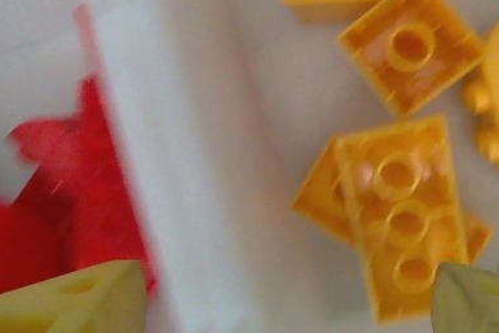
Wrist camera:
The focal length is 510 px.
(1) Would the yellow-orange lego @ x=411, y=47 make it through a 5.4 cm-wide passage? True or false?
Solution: true
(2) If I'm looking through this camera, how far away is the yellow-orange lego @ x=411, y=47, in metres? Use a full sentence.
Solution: The distance from the camera to the yellow-orange lego @ x=411, y=47 is 0.149 m.
